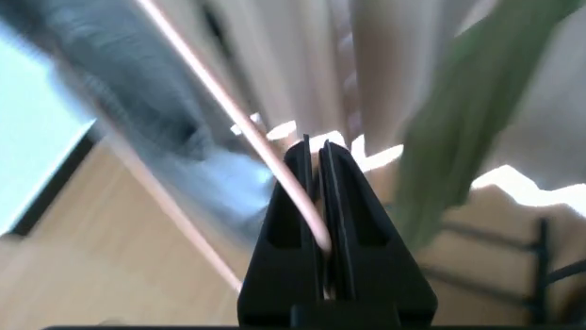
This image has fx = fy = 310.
<question>how much further back is the spot at 96,305 compared to the spot at 517,230</question>
<answer>12 inches</answer>
<question>Which is nearer to us in this shot, the spot at 506,239 or the spot at 111,285?</question>
<answer>The spot at 506,239</answer>
<question>Distance of the spot at 111,285 relative to the spot at 166,303?</question>
<answer>11 inches</answer>
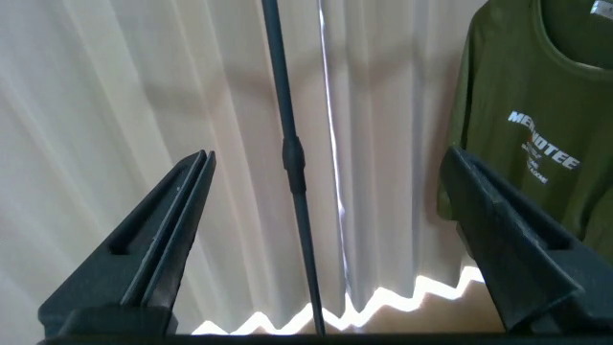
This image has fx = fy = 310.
<question>how much further back is the spot at 373,275 compared to the spot at 257,34</question>
<answer>14 inches</answer>
<question>Which is nearer to us in this shot, the spot at 527,71 or the spot at 444,82?</question>
<answer>The spot at 527,71</answer>
<question>Distance of the spot at 365,14 relative to the spot at 257,34?</question>
<answer>8 inches</answer>
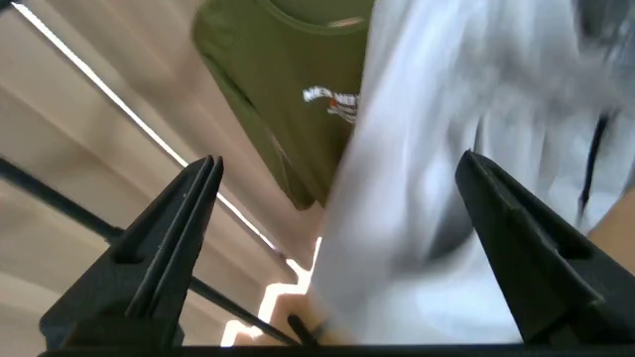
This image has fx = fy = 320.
<question>how much further back is the spot at 43,219 compared to the spot at 22,84</question>
<answer>7 inches</answer>
<question>Which is nearer to us in this shot, the spot at 128,149 or the spot at 243,189?</question>
<answer>The spot at 128,149</answer>
<question>Distance of the spot at 128,149 relative to the spot at 43,219?</question>
<answer>10 inches</answer>
